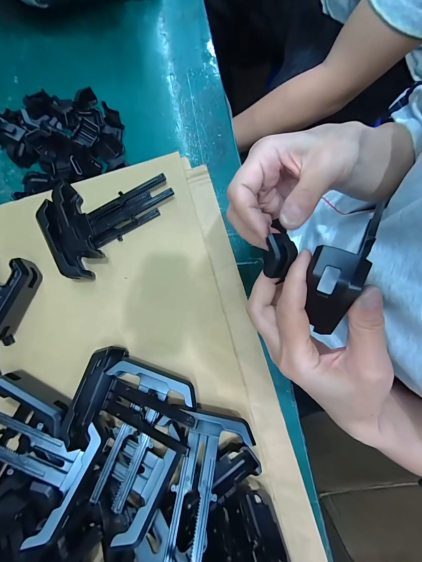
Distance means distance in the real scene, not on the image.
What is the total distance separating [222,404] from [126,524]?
0.125 metres

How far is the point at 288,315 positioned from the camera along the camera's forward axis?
6.12 inches

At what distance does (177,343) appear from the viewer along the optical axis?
261 millimetres

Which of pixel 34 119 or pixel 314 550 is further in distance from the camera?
pixel 34 119

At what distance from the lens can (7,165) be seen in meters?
0.322

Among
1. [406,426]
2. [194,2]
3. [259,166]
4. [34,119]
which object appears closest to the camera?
[259,166]

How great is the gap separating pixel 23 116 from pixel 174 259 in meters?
0.272

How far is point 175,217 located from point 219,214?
51 mm

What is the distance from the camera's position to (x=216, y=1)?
1.794 feet

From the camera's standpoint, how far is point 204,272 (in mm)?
268

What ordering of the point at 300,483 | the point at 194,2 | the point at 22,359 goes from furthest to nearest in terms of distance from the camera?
the point at 194,2 > the point at 22,359 > the point at 300,483

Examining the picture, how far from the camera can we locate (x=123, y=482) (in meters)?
0.218

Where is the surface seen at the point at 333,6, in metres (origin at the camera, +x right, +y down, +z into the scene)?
(0.239, -0.537, 0.469)

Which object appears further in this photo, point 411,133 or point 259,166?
point 411,133

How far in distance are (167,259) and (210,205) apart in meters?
0.081

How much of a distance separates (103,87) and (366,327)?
464mm

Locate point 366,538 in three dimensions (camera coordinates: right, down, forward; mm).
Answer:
(204, 337, 314)

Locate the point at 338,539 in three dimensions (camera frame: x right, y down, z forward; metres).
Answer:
(0.169, 0.343, 0.318)

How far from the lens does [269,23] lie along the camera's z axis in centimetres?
58.1

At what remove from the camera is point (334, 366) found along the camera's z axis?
15.8 cm

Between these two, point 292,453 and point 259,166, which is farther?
point 292,453

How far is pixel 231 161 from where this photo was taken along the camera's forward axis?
312 millimetres

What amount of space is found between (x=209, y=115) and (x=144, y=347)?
309 millimetres
